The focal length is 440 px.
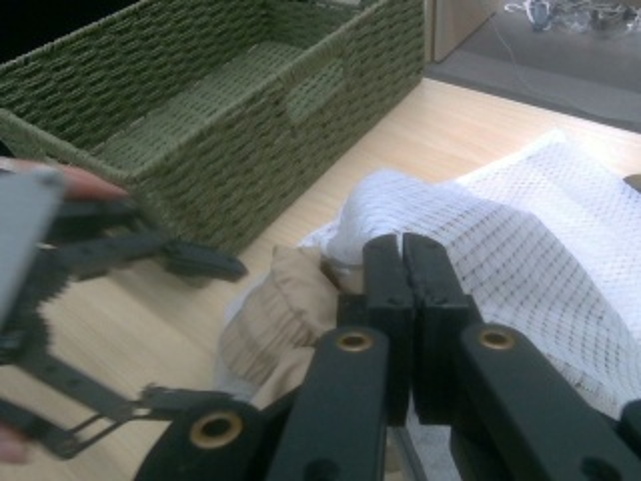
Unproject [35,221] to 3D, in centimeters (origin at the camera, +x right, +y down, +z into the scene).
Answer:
(-9.3, -0.6, 15.1)

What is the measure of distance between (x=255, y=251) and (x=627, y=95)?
1.843 m

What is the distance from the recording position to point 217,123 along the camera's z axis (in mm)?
318

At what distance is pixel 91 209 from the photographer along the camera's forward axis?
21.5 centimetres

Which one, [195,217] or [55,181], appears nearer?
[55,181]

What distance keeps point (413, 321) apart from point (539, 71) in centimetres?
206.6

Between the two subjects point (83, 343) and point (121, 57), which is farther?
point (121, 57)

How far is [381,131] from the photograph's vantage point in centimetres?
47.5

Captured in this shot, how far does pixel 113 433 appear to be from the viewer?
0.304 meters

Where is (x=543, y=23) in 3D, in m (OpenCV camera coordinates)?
(1.080, -1.053, 2.001)

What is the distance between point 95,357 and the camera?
13.54 inches

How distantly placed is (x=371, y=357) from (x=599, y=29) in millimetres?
2501

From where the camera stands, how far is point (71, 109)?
47.8cm

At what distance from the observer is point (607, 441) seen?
0.154ft

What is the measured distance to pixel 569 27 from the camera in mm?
1978

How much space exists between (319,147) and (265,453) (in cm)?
38.3

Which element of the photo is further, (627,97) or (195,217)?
(627,97)

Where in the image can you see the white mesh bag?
[577, 271]
